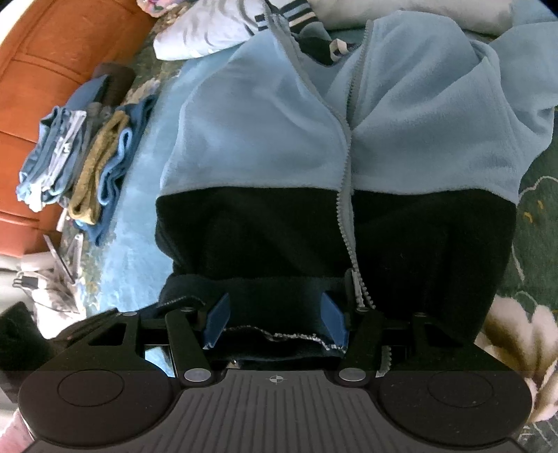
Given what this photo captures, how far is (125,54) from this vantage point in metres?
0.692

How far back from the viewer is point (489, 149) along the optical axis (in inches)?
4.92

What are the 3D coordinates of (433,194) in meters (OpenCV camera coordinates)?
(0.109, -0.030, 0.155)

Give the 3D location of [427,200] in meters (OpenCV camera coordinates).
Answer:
(0.102, -0.025, 0.153)

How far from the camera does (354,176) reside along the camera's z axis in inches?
7.97

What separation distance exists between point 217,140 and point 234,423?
0.219m

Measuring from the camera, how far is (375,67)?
17.5cm

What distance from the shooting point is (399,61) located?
0.160 m

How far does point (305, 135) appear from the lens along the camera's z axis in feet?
0.651

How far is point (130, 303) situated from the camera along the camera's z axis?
37.5 centimetres

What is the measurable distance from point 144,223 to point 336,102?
34.5 centimetres

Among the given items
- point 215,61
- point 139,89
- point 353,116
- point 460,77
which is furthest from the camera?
point 139,89

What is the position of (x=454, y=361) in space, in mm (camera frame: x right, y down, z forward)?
(48, 33, 52)

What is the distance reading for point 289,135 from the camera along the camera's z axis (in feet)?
0.667

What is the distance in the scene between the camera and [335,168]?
0.183 metres

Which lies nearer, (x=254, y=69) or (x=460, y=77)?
(x=460, y=77)

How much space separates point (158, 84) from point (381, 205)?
0.593 metres

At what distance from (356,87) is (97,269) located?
0.583 meters

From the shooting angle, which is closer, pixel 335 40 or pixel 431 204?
pixel 431 204

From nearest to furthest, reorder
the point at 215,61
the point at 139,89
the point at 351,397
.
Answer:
the point at 351,397, the point at 215,61, the point at 139,89

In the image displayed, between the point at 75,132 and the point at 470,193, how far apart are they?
2.106 ft

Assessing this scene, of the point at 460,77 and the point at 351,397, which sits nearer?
the point at 351,397

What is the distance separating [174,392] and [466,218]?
0.559 feet
